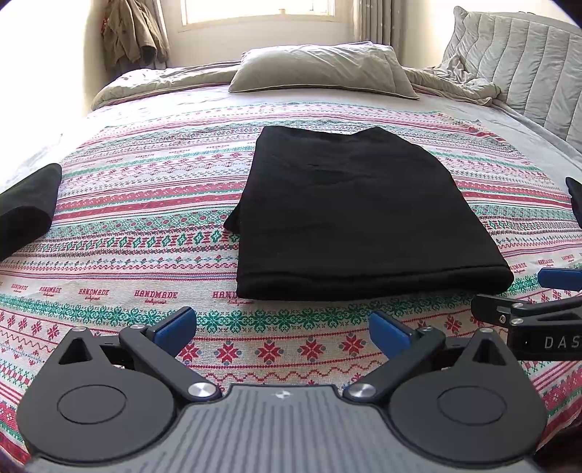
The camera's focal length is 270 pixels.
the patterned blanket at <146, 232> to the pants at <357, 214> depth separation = 3.5 cm.
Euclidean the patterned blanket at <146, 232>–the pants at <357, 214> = 21.2 cm.
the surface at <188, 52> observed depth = 184.8 cm.
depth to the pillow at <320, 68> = 75.5 cm.
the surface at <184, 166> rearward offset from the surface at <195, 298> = 17.1 cm.
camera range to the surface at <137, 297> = 20.0 cm.
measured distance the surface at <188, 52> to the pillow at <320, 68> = 186.3 cm.
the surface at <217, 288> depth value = 20.7 cm.
